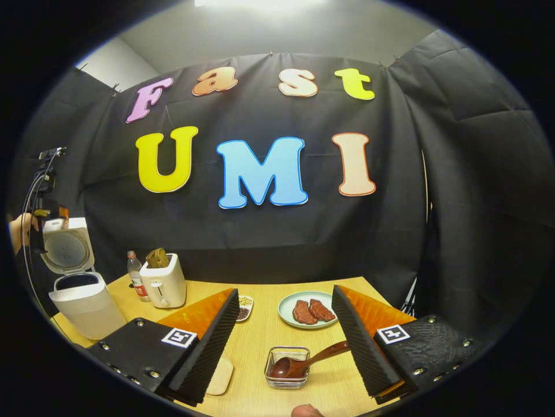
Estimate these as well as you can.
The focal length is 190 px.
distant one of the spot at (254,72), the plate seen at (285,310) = spot at (254,72)
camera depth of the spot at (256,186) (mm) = 729
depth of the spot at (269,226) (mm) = 735
